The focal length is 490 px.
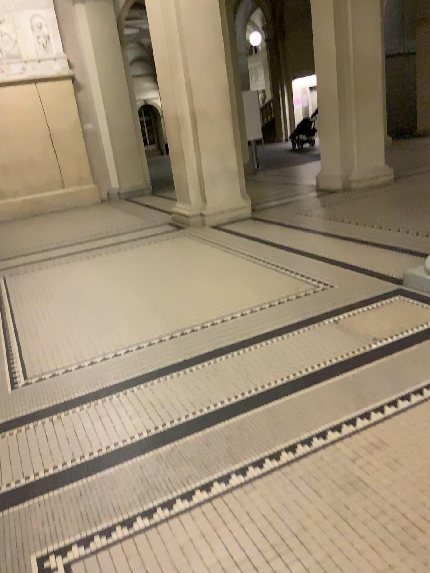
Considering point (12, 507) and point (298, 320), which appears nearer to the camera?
point (12, 507)

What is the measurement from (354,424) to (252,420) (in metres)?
0.46

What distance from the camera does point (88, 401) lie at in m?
2.69

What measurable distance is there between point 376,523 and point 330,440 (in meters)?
0.46

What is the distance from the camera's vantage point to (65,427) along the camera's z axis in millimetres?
2481

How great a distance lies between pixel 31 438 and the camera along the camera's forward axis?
2.43 m

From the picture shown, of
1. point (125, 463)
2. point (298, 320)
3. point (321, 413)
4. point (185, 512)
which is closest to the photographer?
point (185, 512)

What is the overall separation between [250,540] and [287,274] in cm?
284

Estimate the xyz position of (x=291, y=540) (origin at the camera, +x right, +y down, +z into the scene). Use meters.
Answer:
(0.26, 0.85, 1.65)

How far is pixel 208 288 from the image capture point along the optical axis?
422cm

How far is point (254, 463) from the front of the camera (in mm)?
2017

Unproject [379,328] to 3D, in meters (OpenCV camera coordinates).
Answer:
(1.02, 0.26, 3.06)

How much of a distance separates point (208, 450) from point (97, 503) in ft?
1.64

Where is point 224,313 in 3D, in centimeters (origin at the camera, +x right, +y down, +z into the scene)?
(7, 20, 364)

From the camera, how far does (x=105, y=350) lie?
10.9ft

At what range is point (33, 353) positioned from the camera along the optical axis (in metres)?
3.44

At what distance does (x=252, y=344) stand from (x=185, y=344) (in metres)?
0.45

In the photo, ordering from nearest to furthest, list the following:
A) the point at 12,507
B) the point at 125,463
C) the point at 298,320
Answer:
the point at 12,507
the point at 125,463
the point at 298,320

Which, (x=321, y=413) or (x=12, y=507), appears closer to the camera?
(x=12, y=507)

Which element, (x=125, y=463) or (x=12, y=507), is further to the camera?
(x=125, y=463)

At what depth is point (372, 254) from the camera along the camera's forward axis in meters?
4.55

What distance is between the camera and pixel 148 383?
2.80 m

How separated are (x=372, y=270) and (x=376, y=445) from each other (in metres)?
2.34
